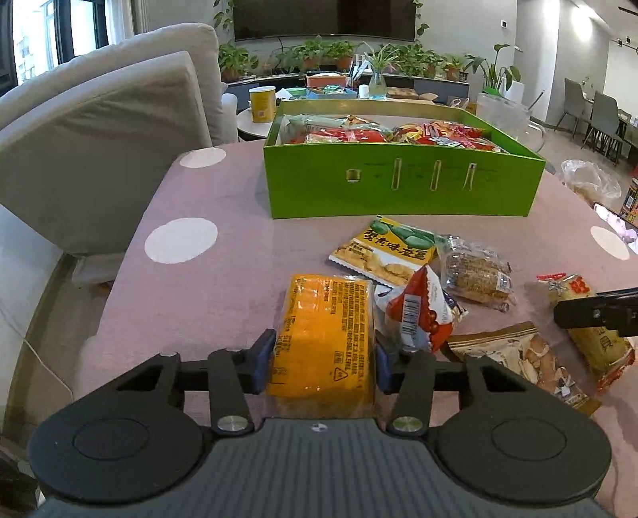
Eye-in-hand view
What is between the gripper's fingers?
An orange packet
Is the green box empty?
No, there are packets inside it.
So which is further, the brown cracker bag seen at (526,363) or the green box seen at (403,187)?
The green box
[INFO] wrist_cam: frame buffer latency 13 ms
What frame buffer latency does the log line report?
The log line reports a frame buffer latency of 13 ms.
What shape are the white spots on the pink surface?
Round
